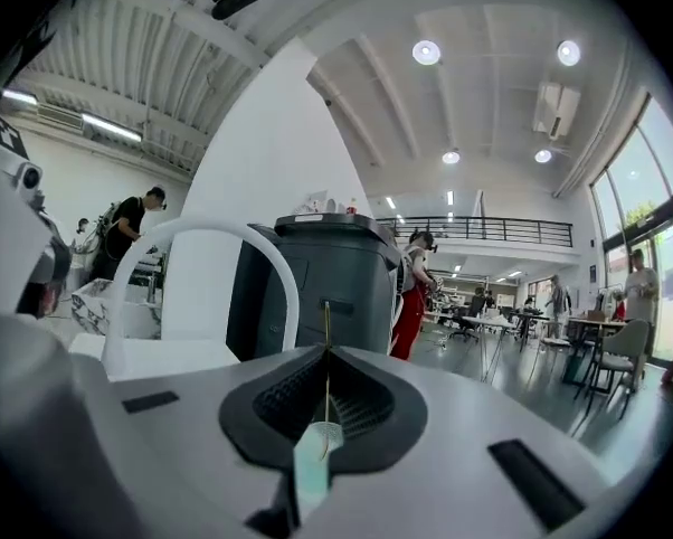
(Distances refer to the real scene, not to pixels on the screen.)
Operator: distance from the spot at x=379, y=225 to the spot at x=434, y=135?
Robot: About 577.0 cm.
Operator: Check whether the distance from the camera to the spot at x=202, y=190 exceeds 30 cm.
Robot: Yes.
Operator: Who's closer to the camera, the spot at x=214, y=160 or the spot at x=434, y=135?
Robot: The spot at x=214, y=160.
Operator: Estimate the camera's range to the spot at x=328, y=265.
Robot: About 61.2 cm.
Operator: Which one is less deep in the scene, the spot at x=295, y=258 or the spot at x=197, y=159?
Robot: The spot at x=295, y=258.
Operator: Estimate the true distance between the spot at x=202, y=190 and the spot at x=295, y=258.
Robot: About 44.7 cm.
